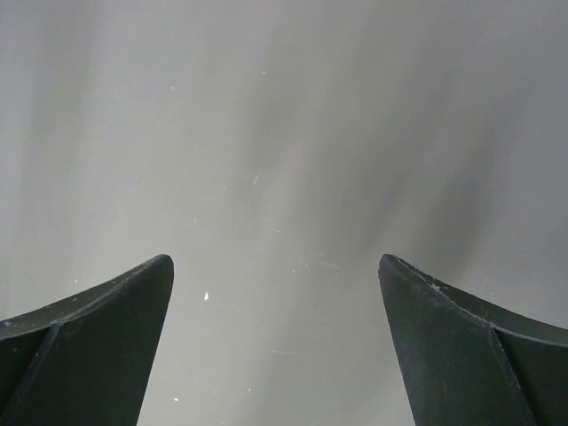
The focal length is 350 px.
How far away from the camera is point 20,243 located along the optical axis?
0.363 m

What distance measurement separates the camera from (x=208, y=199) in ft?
0.830

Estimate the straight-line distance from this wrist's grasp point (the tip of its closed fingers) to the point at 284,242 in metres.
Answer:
0.083

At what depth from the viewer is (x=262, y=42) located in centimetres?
21.9

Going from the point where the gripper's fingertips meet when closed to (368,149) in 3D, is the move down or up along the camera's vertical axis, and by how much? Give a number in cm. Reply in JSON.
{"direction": "up", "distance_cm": 5.8}

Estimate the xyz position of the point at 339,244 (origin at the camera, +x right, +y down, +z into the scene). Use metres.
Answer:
(0.034, 0.018, 0.216)

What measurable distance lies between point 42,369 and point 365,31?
20.4cm

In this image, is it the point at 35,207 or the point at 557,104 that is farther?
the point at 35,207

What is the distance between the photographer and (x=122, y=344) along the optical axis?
101 millimetres

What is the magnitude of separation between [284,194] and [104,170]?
6.68 inches

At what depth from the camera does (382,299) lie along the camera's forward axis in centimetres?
21.0

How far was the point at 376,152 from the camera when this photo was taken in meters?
0.199

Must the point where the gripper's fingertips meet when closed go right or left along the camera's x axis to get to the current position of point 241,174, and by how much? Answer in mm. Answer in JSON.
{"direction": "left", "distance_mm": 25}

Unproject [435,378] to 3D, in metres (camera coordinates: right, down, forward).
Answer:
(0.043, 0.046, 0.097)

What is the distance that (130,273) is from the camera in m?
0.117

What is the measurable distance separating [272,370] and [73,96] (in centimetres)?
28.1

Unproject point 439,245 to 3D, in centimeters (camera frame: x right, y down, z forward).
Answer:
(8.6, 1.6, 19.2)

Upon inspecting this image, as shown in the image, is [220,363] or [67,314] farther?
[220,363]

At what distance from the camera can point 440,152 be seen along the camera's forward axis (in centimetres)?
18.5

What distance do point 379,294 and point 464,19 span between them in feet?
0.504

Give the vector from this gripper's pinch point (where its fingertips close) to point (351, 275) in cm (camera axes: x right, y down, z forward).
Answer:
(4.5, 1.7, 6.7)

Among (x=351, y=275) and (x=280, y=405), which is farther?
(x=280, y=405)

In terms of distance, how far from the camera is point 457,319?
0.085 metres

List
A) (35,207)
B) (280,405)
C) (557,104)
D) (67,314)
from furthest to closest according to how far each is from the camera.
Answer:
(35,207)
(280,405)
(557,104)
(67,314)

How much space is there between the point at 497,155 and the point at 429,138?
0.112 ft

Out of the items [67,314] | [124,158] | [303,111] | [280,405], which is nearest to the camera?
[67,314]

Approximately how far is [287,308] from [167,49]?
0.204 meters
